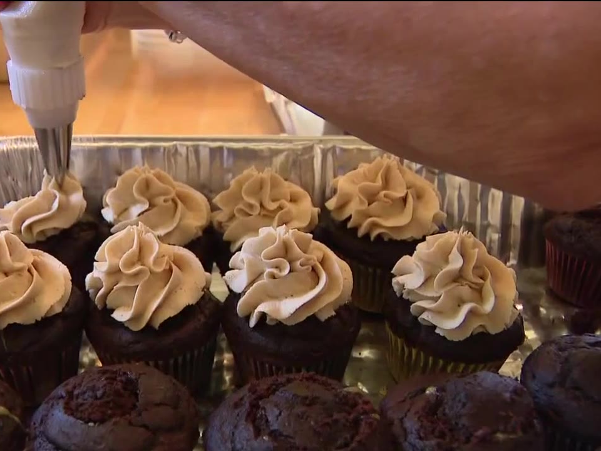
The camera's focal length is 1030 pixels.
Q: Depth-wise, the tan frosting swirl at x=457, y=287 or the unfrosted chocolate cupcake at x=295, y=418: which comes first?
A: The unfrosted chocolate cupcake.
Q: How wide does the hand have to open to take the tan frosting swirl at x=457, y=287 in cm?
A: Roughly 6.2 cm.
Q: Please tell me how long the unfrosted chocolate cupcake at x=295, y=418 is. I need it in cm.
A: Roughly 6.9 cm.
